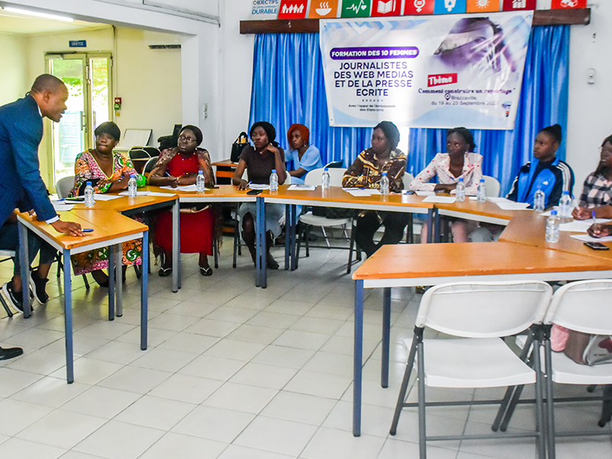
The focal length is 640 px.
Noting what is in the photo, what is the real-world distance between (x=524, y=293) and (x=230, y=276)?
11.6ft

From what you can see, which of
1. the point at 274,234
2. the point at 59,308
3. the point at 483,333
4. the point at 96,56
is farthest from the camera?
the point at 96,56

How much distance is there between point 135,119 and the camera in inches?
387

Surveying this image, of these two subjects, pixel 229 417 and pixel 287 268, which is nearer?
pixel 229 417

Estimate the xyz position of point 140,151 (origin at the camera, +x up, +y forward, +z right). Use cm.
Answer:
(107, 887, -229)

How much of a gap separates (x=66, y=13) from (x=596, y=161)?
16.5 feet

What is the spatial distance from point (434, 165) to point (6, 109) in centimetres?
349

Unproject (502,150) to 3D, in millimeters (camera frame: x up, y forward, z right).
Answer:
(793, 6452, 1965)

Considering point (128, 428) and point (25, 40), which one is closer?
point (128, 428)

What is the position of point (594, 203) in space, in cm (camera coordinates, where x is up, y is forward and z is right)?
(20, 480, 214)

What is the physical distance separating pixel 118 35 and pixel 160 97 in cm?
122

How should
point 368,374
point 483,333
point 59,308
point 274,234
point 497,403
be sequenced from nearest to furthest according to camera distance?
point 483,333, point 497,403, point 368,374, point 59,308, point 274,234

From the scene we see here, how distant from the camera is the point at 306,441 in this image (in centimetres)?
282

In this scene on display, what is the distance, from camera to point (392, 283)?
9.19 feet

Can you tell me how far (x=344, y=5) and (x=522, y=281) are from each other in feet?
16.8

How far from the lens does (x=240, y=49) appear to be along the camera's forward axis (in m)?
7.54

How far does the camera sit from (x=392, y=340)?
412 centimetres

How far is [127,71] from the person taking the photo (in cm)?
975

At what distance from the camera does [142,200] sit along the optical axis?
4.82 metres

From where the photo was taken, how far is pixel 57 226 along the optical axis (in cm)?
352

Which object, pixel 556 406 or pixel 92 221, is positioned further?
pixel 92 221

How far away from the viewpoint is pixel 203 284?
210 inches

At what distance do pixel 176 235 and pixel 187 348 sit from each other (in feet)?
4.38
